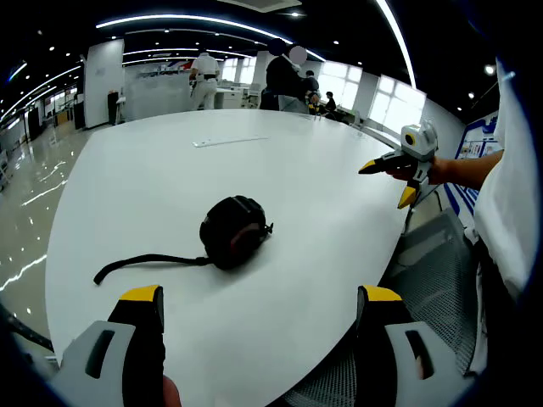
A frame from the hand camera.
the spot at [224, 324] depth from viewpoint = 17.0 cm
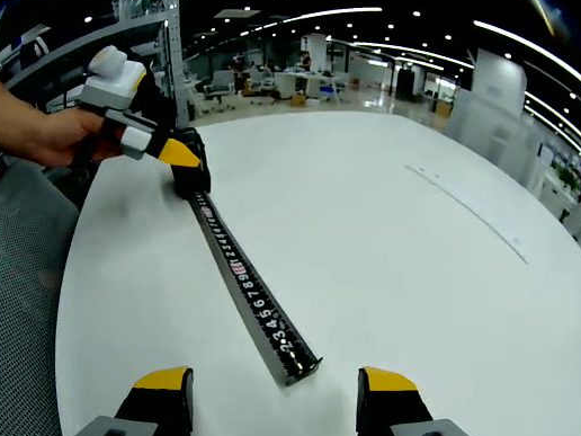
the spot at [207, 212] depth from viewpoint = 25.5 cm
